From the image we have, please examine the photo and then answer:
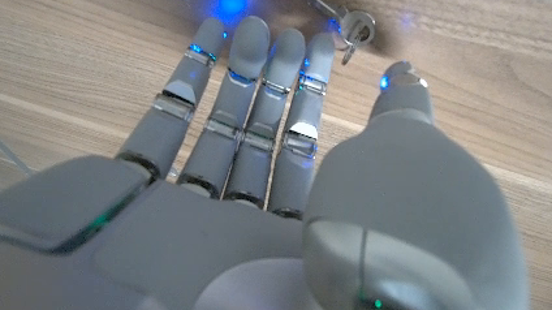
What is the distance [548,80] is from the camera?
14.0 cm

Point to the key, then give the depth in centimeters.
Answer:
(343,21), 14.8 centimeters

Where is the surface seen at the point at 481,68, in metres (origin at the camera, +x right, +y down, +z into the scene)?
(0.112, -0.044, 0.146)

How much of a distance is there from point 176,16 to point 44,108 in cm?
22.7

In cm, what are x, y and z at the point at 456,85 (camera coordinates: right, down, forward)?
(10.6, -3.8, 15.8)

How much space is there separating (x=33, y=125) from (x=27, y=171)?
0.576 ft

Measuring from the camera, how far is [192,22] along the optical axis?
180 millimetres

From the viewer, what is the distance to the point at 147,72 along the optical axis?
0.227 metres

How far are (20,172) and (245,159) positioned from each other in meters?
0.555

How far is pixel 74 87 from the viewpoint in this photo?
271mm

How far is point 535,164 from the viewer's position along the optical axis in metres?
0.185

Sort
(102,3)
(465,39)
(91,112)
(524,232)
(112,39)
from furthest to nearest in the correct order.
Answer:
1. (91,112)
2. (524,232)
3. (112,39)
4. (102,3)
5. (465,39)

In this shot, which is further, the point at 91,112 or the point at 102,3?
the point at 91,112

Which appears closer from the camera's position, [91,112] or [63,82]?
[63,82]

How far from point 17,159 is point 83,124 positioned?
0.227 m

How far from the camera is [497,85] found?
0.495ft

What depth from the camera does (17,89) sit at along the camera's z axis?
0.302 meters

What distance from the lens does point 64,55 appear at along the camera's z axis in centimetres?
24.1
